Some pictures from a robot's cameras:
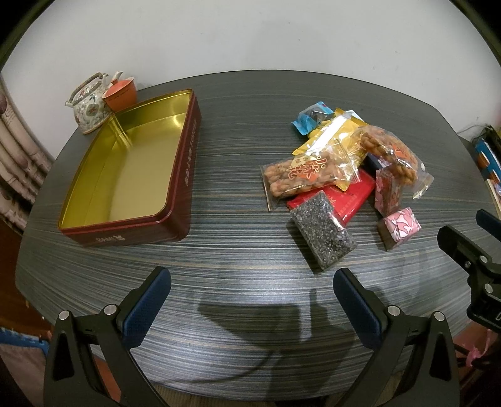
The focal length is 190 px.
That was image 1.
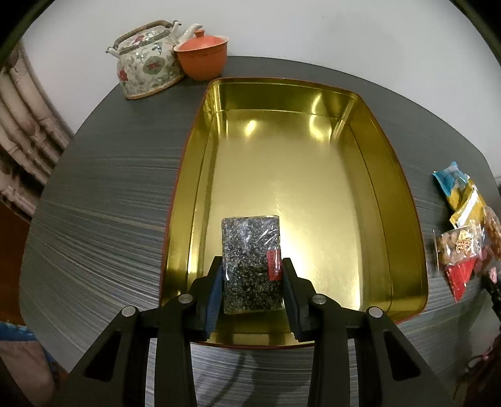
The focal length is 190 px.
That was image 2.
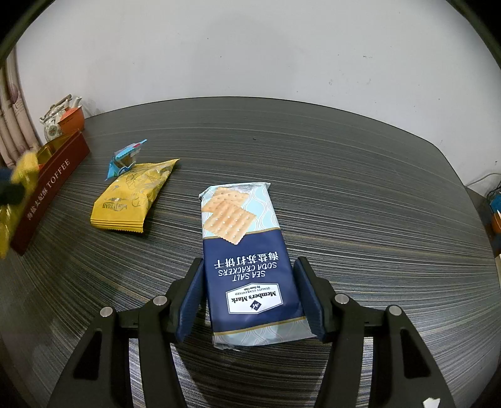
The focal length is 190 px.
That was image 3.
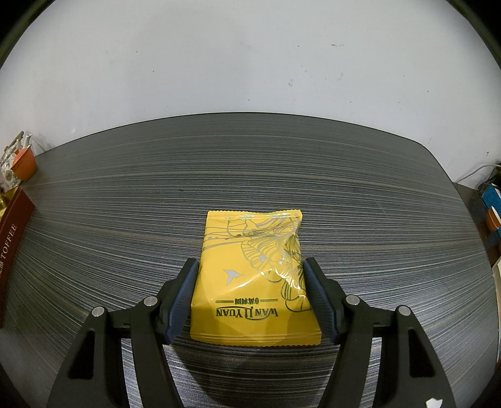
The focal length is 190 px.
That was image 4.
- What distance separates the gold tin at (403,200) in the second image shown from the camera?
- Approx. 5.0 inches
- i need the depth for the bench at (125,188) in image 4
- Approx. 8.0 inches
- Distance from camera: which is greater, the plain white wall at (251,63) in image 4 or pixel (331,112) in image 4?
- Pixel (331,112) in image 4
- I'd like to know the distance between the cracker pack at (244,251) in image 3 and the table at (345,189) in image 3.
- Approx. 6.0 inches
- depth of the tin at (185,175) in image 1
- Approx. 7.6 inches
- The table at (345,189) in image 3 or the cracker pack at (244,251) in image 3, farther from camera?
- The table
